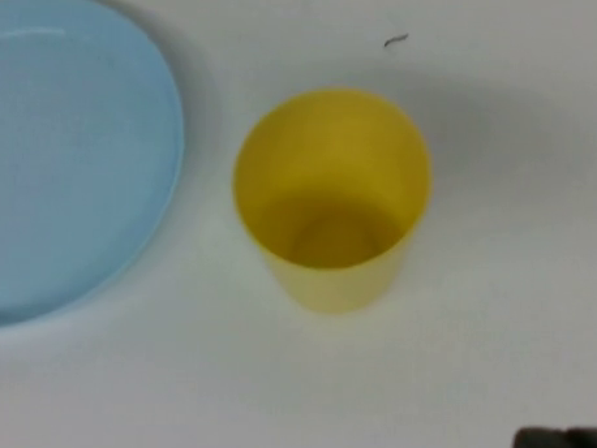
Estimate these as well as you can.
Estimate the distance between the camera and the cup near (331, 194).
approx. 388mm
What is the Euclidean distance between the cup near (331, 194) and the spot at (493, 151)?
approx. 88mm
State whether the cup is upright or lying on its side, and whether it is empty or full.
Upright and empty
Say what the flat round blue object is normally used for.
It is a plate, normally used for serving or holding food.
As seen in the photo, which lies farther from the camera: the spot at (250, 164) or the spot at (593, 34)?
the spot at (593, 34)
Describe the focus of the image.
The image is slightly blurry, with soft edges on the objects.
